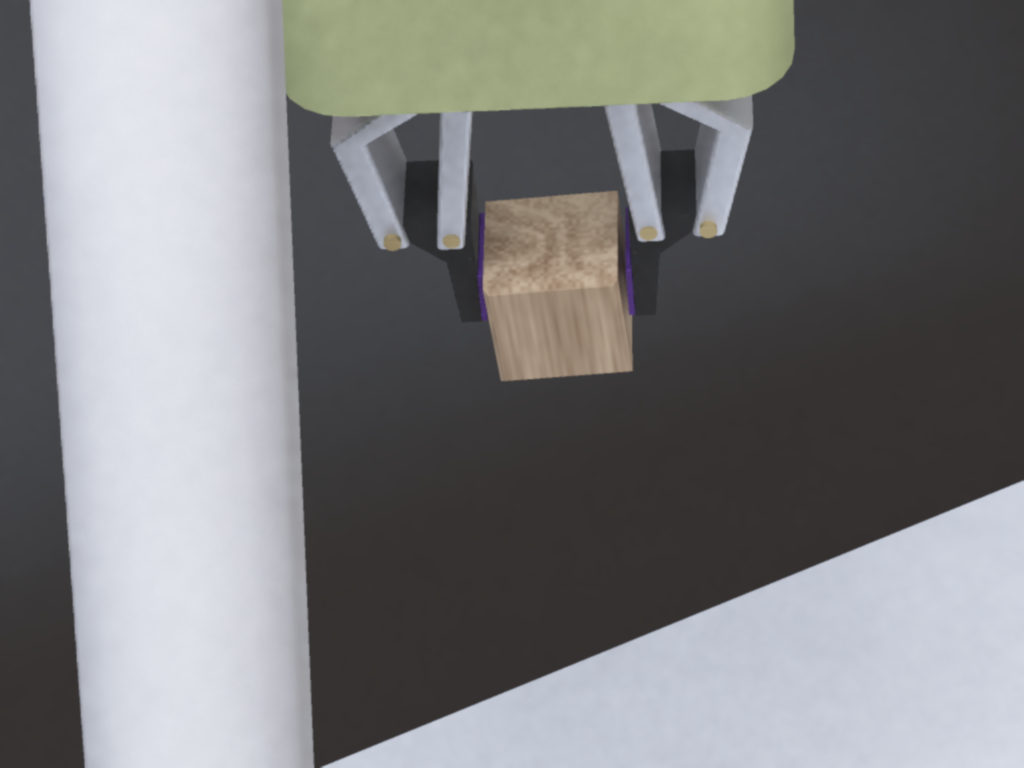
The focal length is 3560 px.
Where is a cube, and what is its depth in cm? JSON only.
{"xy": [557, 286], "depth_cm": 90.4}
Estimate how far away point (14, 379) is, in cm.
117.8
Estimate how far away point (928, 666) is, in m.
1.213
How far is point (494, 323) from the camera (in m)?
0.914
